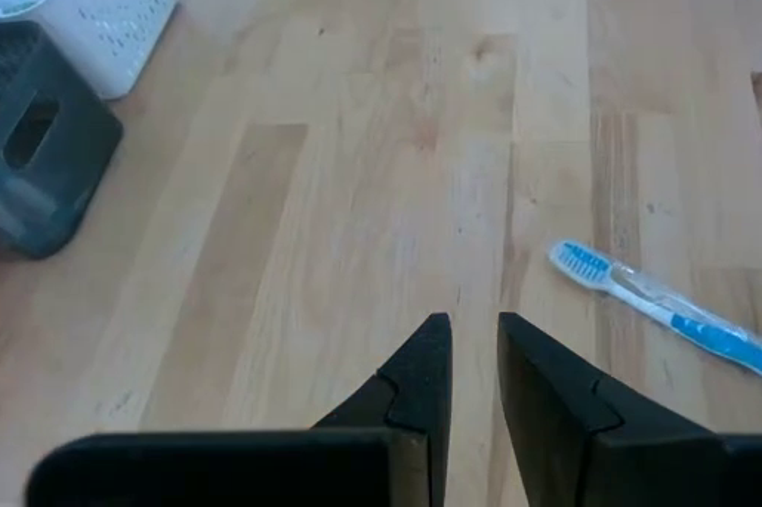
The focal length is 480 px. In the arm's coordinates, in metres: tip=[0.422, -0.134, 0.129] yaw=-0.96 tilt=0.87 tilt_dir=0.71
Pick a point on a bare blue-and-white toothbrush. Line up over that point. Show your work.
Bare blue-and-white toothbrush: at (703, 330)
Spot straight below the gripper: (483, 426)
Gap right in the picture ≈ 0.107 m
Gap up in the picture ≈ 0.039 m
Picture right, in the arm's axes = (cos(yaw), sin(yaw)) = (cos(-0.96), sin(-0.96)) = (0.574, -0.819)
Picture up, in the arm's axes = (-sin(yaw), cos(yaw)) = (0.819, 0.574)
Move = gap right × picture right + gap up × picture up = 0.107 × (0.574, -0.819) + 0.039 × (0.819, 0.574) = (0.093, -0.065) m
New position = tip + move = (0.422, -0.134) + (0.093, -0.065) = (0.515, -0.199) m
Length of the move = √(0.093² + (-0.065)²) = 0.113 m
Lined up to begin with (within 0.02 m)? 0.113 ≥ 0.02, so no
